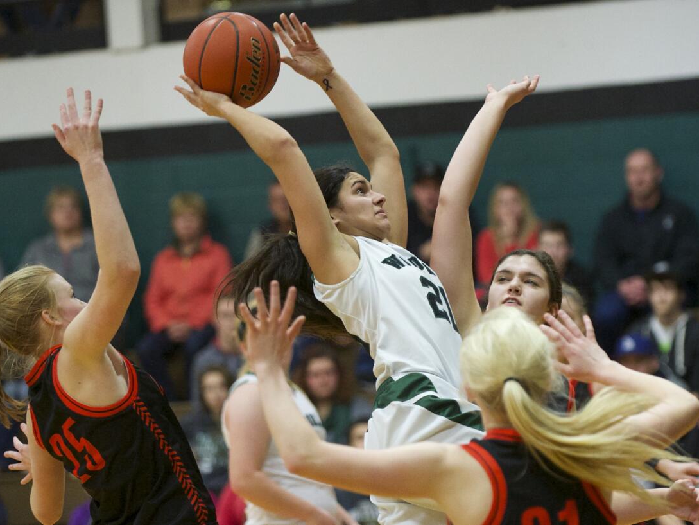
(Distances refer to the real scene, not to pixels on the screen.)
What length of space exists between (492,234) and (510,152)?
1.42m

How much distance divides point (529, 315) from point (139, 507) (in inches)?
63.4

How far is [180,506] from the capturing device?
6.26 m

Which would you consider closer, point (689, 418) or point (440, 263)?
point (689, 418)

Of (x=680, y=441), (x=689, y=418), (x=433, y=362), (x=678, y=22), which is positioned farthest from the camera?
(x=678, y=22)

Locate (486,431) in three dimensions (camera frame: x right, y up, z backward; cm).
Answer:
(34, -42, -518)

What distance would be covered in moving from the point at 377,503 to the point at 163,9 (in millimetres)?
11886

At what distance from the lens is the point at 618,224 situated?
15.6 meters

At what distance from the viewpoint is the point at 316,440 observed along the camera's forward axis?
15.9 feet

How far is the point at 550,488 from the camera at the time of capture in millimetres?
4959

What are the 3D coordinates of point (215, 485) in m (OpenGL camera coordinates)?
(-0.87, -1.45, -13.47)

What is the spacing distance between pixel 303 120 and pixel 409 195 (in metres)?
1.14

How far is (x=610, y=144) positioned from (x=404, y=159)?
67.8 inches

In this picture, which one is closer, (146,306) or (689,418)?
(689,418)

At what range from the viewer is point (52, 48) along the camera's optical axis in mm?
18300

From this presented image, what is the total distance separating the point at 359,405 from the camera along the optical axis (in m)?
13.9

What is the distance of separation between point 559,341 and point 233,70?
2.00m

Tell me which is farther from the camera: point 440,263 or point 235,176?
point 235,176

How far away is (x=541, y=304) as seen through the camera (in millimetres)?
7179

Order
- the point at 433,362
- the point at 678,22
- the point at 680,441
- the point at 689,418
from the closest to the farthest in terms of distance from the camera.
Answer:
1. the point at 689,418
2. the point at 433,362
3. the point at 680,441
4. the point at 678,22

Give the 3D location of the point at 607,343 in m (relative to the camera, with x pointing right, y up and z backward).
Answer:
(1.82, -0.57, -14.67)

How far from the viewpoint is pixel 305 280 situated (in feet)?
23.6

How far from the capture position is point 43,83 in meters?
18.1
